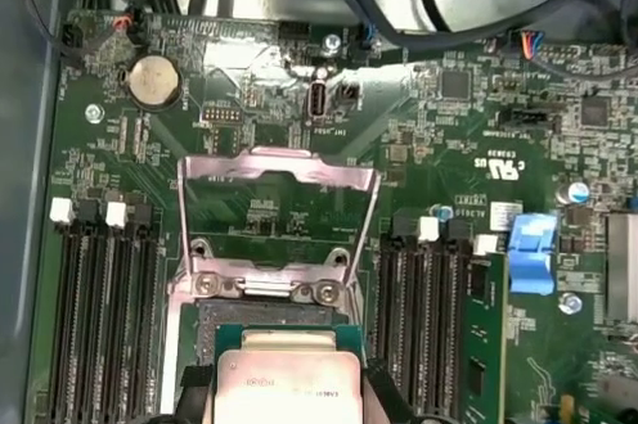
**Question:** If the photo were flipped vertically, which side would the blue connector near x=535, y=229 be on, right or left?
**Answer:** Right

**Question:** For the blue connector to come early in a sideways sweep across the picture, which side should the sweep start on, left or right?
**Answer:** Right

